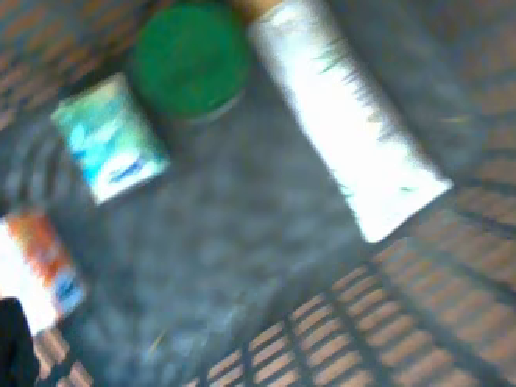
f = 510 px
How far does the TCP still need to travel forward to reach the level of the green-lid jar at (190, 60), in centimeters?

23.0

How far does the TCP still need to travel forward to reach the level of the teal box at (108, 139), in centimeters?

25.4

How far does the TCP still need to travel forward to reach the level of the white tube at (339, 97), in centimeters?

26.3

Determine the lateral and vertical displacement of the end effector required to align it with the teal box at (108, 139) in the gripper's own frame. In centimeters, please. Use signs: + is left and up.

(12.5, -8.3)

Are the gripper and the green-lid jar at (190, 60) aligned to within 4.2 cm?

No

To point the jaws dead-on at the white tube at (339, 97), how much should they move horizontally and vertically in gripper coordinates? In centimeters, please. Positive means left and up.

(-3.8, -5.4)

